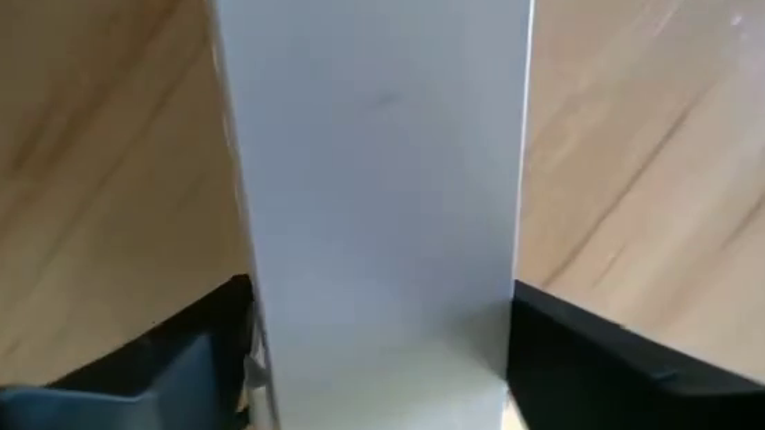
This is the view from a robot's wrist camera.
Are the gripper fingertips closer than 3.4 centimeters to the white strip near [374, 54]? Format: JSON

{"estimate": false}

